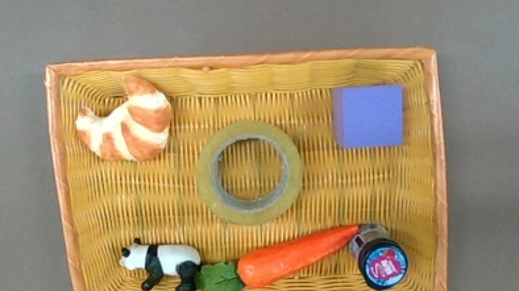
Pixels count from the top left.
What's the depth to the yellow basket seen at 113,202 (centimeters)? 58.6 centimeters
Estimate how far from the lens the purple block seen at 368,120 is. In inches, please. 20.3 inches
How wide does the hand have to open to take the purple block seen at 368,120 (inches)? 2.7 inches
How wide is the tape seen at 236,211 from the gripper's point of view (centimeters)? 10.9 centimeters
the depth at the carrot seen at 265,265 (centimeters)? 56.5 centimeters
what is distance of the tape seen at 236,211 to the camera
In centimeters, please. 54.1 centimeters
